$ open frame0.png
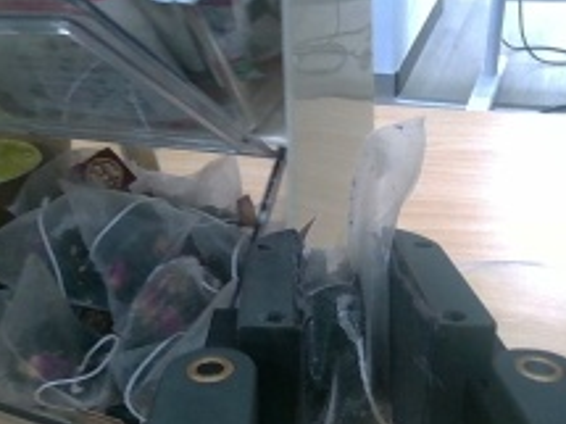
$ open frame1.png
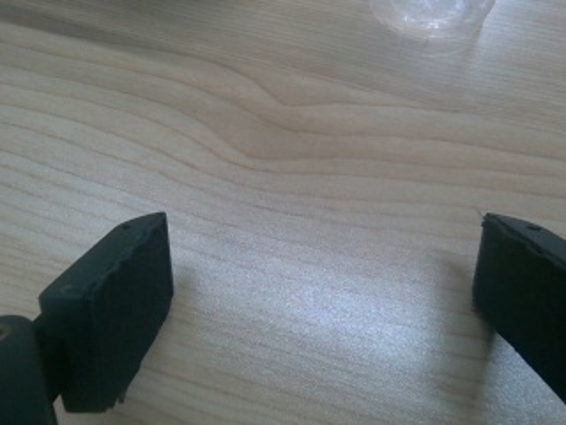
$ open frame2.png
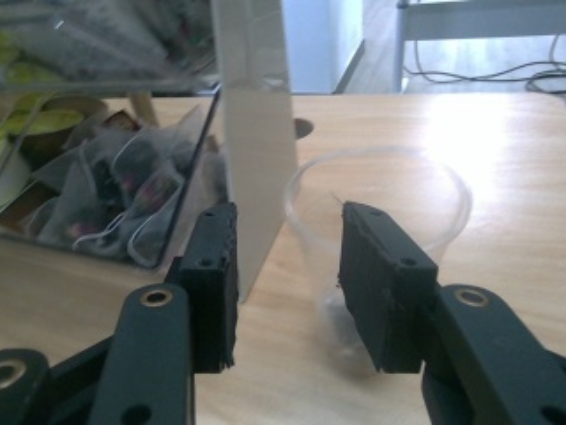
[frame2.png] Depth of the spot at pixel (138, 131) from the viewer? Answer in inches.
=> 10.2 inches
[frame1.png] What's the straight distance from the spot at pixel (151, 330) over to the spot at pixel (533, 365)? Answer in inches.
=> 3.0 inches
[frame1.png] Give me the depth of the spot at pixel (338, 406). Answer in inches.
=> 3.6 inches
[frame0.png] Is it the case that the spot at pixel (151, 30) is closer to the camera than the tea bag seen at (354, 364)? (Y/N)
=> N
